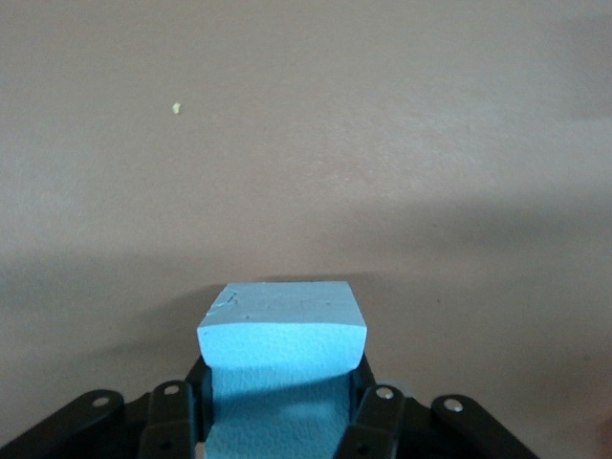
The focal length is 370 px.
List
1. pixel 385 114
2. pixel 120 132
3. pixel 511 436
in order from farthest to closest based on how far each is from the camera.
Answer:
pixel 385 114 > pixel 120 132 > pixel 511 436

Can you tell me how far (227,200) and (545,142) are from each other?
0.201m

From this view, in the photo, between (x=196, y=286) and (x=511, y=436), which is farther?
(x=196, y=286)

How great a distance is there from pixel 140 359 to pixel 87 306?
0.131 feet

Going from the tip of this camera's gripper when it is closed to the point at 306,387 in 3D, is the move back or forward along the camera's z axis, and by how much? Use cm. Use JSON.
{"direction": "back", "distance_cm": 2.3}

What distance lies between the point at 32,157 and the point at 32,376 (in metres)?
0.114

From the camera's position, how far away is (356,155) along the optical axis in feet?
0.704

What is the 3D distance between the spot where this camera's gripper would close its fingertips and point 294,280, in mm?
60

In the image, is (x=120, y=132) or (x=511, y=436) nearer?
(x=511, y=436)

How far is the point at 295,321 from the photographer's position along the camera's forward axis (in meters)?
0.135

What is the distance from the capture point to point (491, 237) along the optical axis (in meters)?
0.231

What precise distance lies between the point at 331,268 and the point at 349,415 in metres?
0.092

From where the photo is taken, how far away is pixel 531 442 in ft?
0.803

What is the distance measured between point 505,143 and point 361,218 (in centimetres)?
10.3

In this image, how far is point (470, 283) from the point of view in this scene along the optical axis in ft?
0.758

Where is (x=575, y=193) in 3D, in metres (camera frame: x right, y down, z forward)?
(0.173, -0.026, 0.239)

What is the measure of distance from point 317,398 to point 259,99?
0.504 ft

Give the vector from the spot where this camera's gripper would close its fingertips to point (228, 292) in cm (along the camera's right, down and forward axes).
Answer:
(-2.6, -3.6, 0.3)

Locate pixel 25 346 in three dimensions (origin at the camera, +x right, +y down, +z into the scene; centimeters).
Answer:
(-14.7, 5.9, 19.1)

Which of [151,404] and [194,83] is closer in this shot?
[151,404]

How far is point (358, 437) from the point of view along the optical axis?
8.8 centimetres

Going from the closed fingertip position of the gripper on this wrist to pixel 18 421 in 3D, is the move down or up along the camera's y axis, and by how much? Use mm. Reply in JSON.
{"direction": "down", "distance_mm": 36}

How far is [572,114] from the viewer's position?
0.235 m

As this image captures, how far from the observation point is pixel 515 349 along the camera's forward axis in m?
0.239

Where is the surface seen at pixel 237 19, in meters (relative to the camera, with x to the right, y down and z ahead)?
(-0.039, -0.116, 0.199)

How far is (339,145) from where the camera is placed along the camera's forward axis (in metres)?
0.213

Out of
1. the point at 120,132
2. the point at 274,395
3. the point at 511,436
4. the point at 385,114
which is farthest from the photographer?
the point at 385,114
